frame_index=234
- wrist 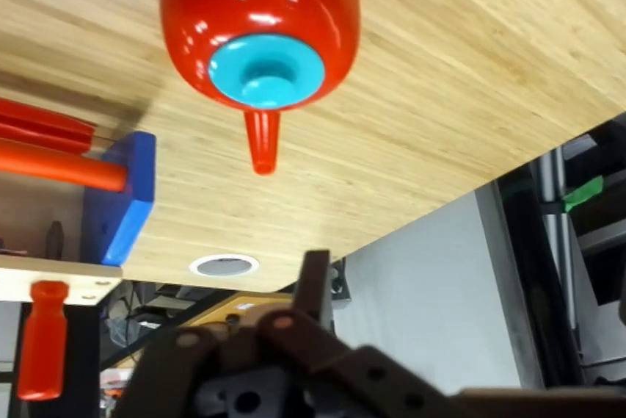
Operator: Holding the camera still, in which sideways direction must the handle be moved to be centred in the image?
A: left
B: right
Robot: B
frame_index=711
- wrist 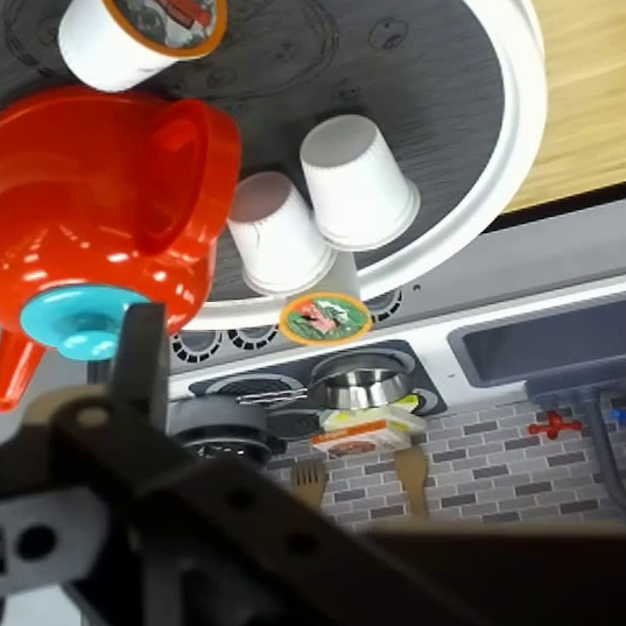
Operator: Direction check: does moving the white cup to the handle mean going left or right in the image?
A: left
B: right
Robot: A
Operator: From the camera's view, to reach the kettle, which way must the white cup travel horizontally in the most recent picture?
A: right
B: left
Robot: B
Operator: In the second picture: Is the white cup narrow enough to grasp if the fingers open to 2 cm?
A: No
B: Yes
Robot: A
